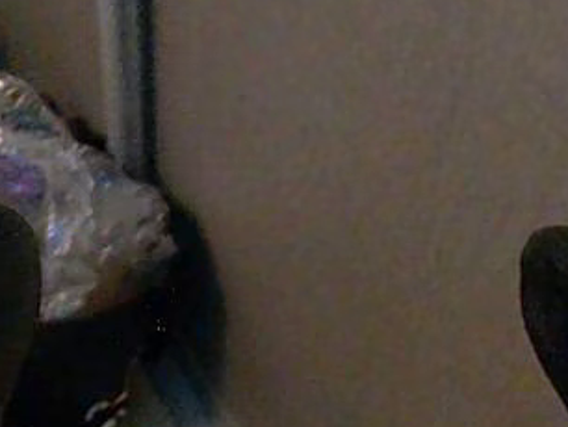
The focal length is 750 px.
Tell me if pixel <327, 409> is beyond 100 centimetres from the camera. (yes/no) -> No.
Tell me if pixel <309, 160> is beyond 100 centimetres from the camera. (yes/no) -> No.
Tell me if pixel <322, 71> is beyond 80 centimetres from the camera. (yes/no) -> No.
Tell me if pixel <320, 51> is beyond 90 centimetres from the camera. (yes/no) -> No.
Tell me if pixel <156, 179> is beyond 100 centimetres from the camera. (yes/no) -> No.
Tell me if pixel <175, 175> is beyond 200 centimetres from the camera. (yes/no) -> No.
